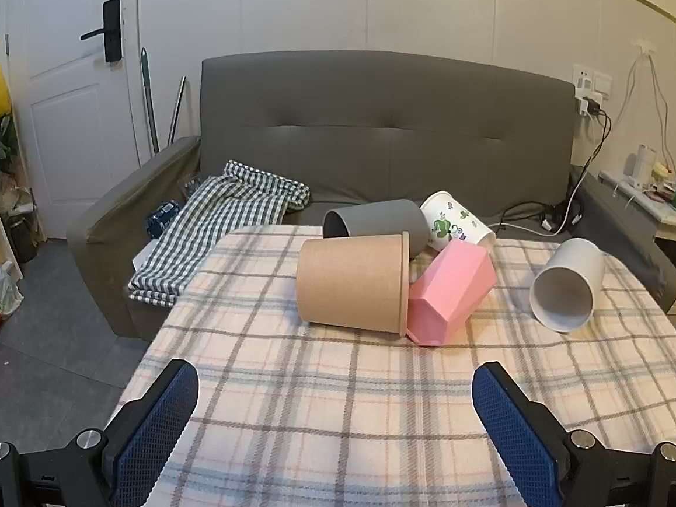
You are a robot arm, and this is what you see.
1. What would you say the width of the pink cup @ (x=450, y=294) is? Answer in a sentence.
For the pink cup @ (x=450, y=294), the width is 5.5 centimetres.
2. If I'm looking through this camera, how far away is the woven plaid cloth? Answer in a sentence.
The picture puts the woven plaid cloth at a depth of 23.7 centimetres.
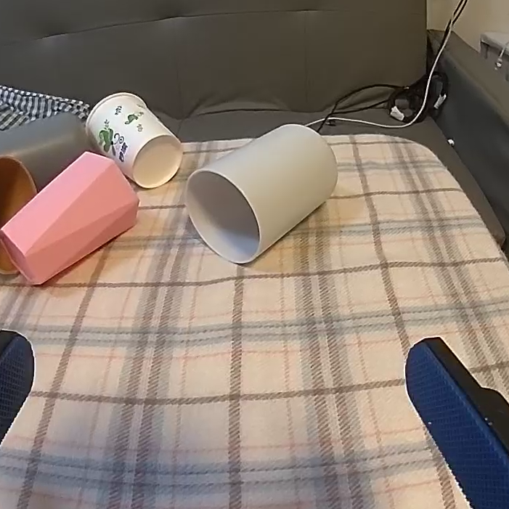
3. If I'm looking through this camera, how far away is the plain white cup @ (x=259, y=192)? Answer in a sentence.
The picture puts the plain white cup @ (x=259, y=192) at a depth of 28.0 centimetres.
